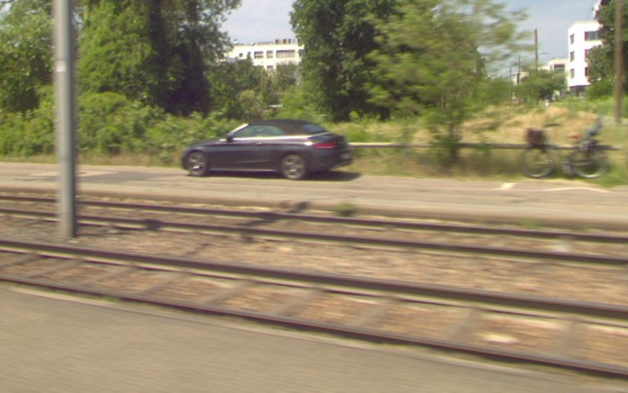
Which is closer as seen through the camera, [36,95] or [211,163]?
[211,163]

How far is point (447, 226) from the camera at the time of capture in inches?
390

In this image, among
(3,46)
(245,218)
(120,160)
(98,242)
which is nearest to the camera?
(98,242)

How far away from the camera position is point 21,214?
11136 millimetres

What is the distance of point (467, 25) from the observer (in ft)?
59.5

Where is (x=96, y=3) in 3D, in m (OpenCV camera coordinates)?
(-10.48, -8.91, 33.42)

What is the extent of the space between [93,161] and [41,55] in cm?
1480

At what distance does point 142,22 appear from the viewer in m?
32.2

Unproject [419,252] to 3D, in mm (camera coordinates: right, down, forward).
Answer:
(1155, 584, 8520)

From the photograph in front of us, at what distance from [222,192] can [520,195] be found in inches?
223

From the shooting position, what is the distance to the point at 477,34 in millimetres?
17073

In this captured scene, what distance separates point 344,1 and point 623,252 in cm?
4704

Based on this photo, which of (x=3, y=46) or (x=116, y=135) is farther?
(x=3, y=46)

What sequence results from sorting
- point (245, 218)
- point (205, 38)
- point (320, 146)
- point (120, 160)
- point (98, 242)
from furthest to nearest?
point (205, 38) → point (120, 160) → point (320, 146) → point (245, 218) → point (98, 242)

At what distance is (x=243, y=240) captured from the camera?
9.29 metres

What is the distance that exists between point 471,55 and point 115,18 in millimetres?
18893

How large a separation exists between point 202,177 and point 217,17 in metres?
20.2

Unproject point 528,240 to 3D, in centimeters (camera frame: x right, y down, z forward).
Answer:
(258, 49, 946)

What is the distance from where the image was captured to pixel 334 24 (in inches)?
2035

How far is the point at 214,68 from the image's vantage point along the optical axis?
40238 millimetres

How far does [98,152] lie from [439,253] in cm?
1689

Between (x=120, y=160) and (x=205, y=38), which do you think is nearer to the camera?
(x=120, y=160)

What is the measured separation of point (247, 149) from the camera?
18252 millimetres
